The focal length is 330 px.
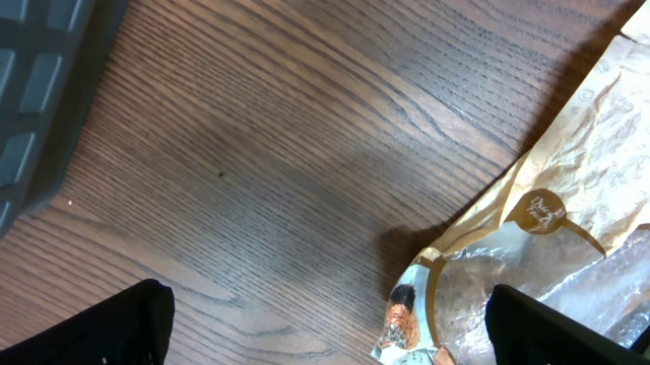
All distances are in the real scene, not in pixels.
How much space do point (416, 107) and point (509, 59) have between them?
5.2 cm

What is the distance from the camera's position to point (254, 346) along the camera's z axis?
0.718 ft

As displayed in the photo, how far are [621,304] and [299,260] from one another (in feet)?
0.576

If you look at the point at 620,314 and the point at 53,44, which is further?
the point at 620,314

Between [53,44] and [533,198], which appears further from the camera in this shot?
[533,198]

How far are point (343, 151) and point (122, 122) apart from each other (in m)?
0.129

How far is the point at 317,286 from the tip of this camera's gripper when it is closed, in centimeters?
11.4

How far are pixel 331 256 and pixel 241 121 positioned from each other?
3.75 inches

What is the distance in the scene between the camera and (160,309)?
0.094 metres

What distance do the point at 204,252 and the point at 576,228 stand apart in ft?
0.661

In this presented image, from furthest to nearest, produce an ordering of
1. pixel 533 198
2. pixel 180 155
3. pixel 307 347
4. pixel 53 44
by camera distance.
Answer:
1. pixel 307 347
2. pixel 180 155
3. pixel 533 198
4. pixel 53 44

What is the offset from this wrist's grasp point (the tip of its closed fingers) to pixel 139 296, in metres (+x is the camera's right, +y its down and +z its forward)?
(-0.047, -0.005, -0.011)

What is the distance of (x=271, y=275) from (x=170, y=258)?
0.066 meters

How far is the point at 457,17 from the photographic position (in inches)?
6.54

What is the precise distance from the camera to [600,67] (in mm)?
150

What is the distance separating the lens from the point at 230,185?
0.637ft

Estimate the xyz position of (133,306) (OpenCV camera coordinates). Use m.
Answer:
(-0.048, 0.031, 0.081)

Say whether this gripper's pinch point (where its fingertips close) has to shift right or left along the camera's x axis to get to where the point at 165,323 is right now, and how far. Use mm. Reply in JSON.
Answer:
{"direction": "left", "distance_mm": 48}

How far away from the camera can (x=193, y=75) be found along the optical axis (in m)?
0.181

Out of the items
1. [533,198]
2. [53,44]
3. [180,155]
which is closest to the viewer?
[53,44]

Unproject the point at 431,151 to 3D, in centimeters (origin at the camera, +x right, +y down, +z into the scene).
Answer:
(5.8, -1.8, 18.2)

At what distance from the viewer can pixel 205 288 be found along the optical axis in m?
0.211

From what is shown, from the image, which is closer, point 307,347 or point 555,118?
point 555,118

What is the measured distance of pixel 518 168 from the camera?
7.01 inches

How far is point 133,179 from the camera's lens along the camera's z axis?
0.647 ft

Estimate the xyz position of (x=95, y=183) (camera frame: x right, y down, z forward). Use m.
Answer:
(-0.141, 0.000, 0.199)

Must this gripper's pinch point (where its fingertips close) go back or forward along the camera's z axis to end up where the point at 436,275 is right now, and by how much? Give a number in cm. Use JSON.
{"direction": "forward", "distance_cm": 7.1}
